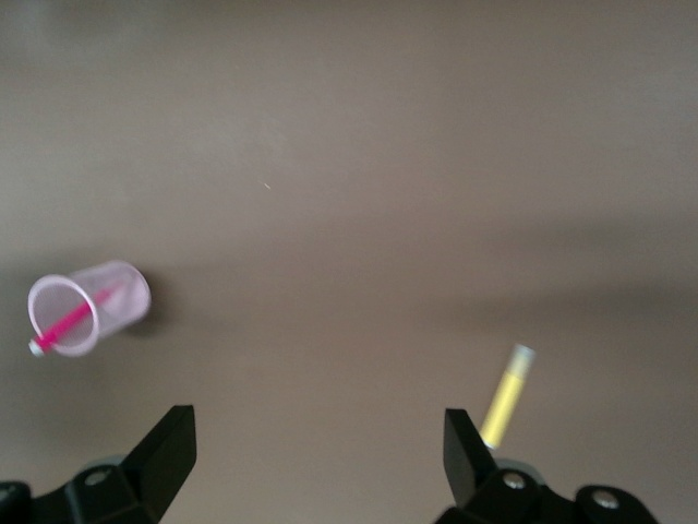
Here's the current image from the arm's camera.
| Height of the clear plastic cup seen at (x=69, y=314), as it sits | 10 centimeters |
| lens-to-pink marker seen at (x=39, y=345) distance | 47 centimeters |
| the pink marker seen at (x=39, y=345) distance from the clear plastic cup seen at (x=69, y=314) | 4 centimeters |
